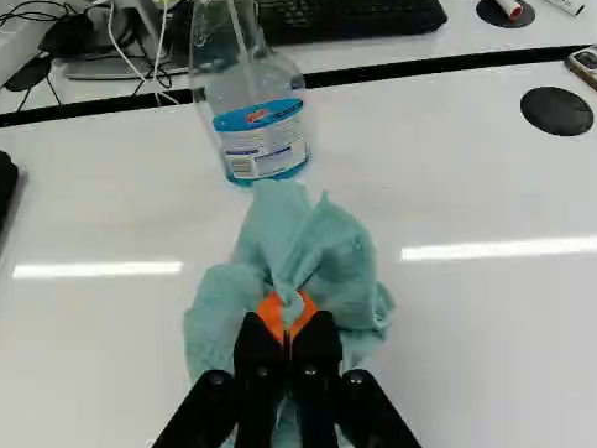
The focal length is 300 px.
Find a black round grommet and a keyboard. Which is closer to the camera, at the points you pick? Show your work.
Black round grommet: at (554, 110), depth: about 38.4 cm
Keyboard: at (320, 15), depth: about 46.2 cm
Compare the depths: 38.4 < 46.2
Closer to the camera: black round grommet
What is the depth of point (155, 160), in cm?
41.1
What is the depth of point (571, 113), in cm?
37.9
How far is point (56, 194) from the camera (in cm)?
40.3
